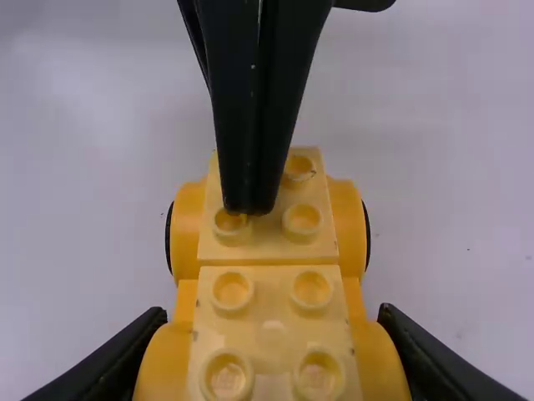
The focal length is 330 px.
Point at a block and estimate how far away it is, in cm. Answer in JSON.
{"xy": [273, 333], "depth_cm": 6.5}
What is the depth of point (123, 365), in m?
0.06
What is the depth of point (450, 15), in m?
0.25
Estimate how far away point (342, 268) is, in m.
0.09
